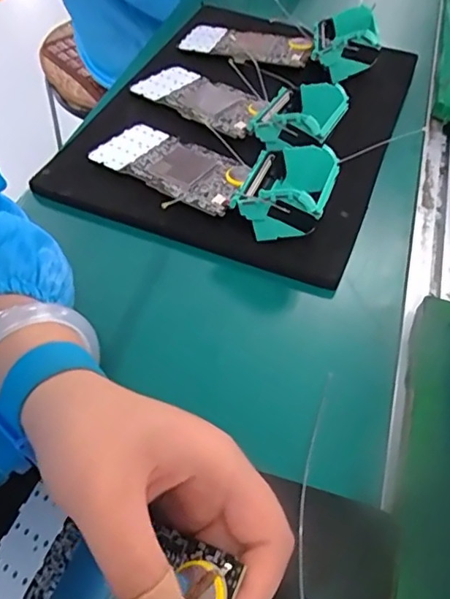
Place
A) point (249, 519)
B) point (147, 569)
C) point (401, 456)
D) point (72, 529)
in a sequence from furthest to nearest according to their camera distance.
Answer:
point (401, 456)
point (72, 529)
point (249, 519)
point (147, 569)

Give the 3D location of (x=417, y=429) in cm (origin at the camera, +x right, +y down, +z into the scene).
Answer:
(10.9, 7.3, 29.1)

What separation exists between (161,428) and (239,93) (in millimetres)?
378

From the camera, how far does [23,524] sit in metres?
0.243

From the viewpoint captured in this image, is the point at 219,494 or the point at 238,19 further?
the point at 238,19

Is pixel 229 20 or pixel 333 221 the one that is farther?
pixel 229 20

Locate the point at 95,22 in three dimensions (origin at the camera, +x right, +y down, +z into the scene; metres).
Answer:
(-0.199, -0.427, 0.810)

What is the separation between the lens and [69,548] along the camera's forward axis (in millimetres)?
219

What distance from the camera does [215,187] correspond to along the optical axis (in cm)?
39.8

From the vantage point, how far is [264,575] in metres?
0.172

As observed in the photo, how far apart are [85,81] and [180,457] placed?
0.929 metres

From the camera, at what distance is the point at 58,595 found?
207mm

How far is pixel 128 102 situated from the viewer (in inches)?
18.78

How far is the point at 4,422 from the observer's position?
8.74 inches

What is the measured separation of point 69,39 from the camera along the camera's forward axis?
3.324 ft

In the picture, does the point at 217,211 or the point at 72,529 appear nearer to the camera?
the point at 72,529

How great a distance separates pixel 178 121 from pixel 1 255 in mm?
255

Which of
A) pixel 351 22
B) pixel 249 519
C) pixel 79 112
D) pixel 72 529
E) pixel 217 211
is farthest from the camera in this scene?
pixel 79 112

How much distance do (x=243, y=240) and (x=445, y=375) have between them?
0.539ft

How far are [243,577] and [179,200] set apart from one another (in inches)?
10.90

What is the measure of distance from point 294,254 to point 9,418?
225 mm

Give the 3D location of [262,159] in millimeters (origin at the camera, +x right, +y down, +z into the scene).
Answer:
(29, -108, 402)

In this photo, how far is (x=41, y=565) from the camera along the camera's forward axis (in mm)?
221
